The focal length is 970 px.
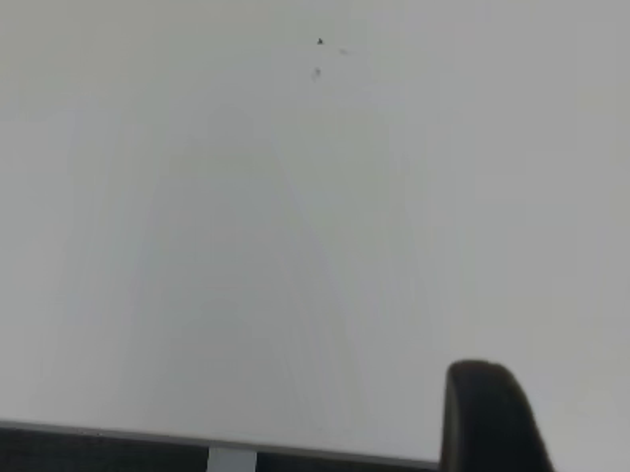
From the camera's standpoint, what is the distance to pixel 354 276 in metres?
0.499

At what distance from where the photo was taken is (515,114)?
1.775ft

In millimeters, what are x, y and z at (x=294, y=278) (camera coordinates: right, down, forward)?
(-11, 22, 499)

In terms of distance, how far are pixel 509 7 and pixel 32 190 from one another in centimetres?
29.1

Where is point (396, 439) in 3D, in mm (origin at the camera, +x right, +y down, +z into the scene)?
(38, 96, 464)

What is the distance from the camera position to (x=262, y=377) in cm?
47.7

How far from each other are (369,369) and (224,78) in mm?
188

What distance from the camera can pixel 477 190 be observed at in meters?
0.521

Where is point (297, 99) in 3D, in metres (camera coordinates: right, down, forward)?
(-0.010, -0.077, 0.545)

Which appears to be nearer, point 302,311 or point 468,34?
point 302,311

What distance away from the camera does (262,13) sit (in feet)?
1.874

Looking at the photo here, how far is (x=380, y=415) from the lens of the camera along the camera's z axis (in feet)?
1.537

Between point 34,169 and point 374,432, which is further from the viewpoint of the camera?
point 34,169

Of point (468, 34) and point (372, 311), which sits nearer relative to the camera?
point (372, 311)

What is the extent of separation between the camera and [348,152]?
1.742 feet

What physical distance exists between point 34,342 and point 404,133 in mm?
224

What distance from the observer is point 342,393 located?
47.3 cm

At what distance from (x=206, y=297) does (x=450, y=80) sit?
0.186 m

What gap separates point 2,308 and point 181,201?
4.17 inches

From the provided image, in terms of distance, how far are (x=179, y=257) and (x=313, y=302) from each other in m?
0.074

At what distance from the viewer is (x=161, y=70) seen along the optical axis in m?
0.554
